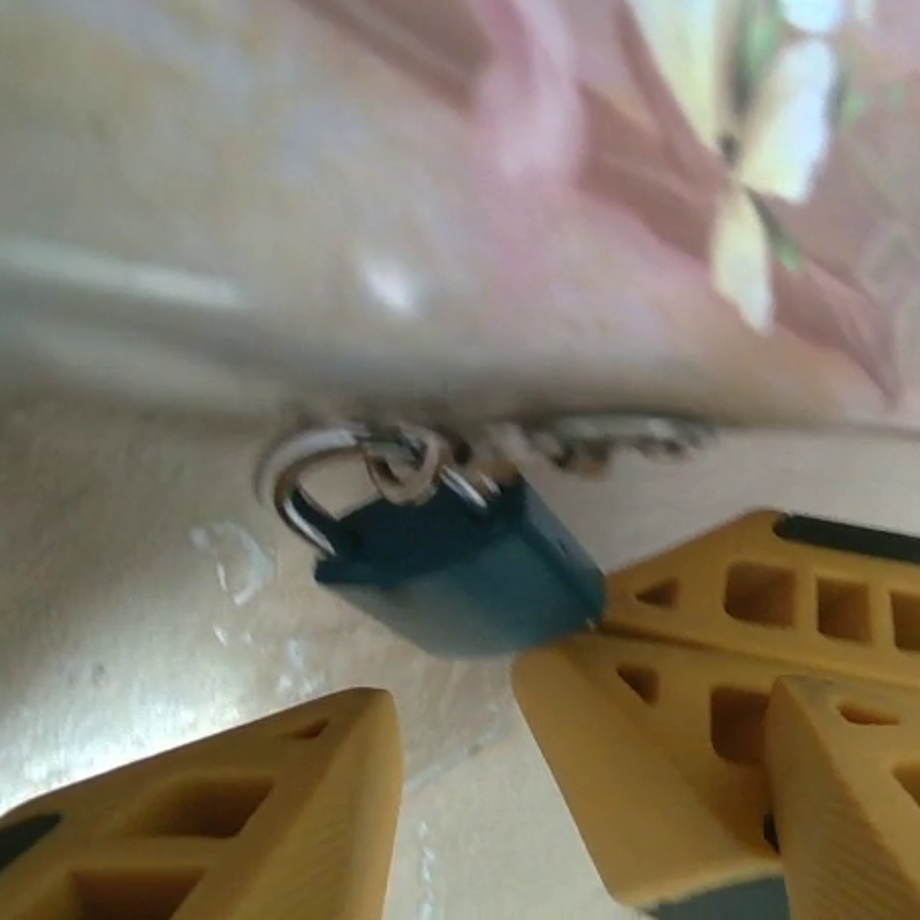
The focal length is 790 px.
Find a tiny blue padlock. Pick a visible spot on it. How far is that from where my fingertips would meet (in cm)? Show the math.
Where the fingertips would meet: pixel (576, 716), depth ~ 9.4 cm
Tiny blue padlock: pixel (471, 580), depth ~ 8.4 cm
Forward = object depth - fingertip depth = 8.4 - 9.4 = -1.0 cm
Right of the fingertips ~ -1.1 cm
Down from the fingertips ~ -1.8 cm
Distance = sqrt(forward**2 + right**2 + down**2) = sqrt((-1.0)**2 + (-1.1)**2 + (-1.8)**2) = 2.3 cm
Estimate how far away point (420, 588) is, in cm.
8.4
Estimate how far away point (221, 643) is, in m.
0.116
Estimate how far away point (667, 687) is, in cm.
10.0
